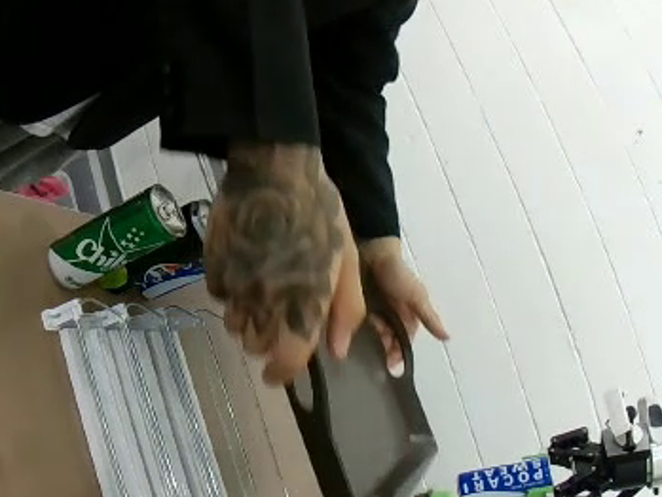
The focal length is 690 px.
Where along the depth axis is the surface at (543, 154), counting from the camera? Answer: Around 2.11 m
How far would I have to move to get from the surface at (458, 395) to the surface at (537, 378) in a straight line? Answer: Around 0.25 m
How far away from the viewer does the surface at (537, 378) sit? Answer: Around 2.01 m
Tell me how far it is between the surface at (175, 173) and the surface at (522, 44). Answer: Around 1.31 m
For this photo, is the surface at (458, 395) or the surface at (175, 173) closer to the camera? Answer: The surface at (458, 395)
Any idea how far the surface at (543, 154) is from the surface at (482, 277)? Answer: Around 0.44 m
